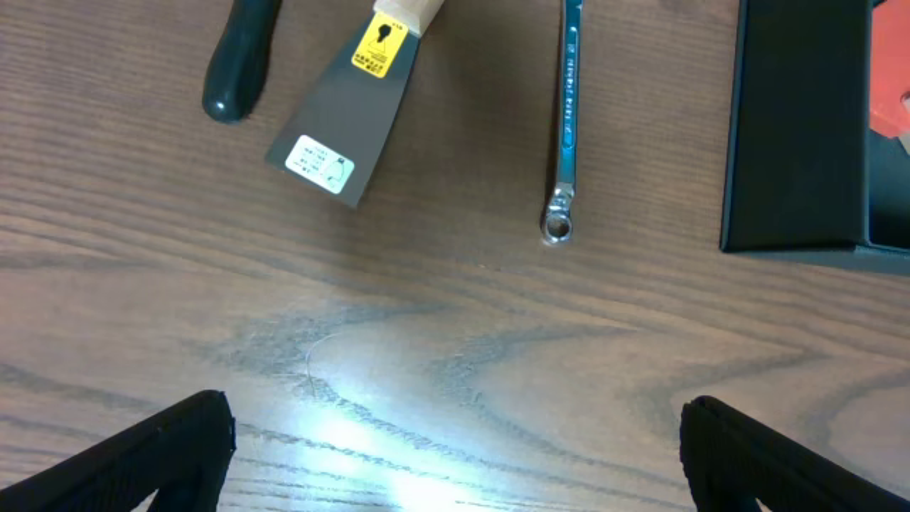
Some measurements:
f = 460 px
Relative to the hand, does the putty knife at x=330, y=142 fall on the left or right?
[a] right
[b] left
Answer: [b]
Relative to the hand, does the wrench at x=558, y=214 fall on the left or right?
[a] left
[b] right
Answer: [b]
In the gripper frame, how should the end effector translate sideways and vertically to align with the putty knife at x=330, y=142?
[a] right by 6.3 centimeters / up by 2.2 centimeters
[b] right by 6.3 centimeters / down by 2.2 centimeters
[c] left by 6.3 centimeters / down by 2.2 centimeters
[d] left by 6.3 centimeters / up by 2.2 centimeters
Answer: [d]
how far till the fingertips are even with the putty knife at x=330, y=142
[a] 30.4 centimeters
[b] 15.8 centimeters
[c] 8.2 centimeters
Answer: [b]
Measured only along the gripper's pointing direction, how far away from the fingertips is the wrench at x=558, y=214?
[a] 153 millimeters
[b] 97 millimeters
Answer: [a]
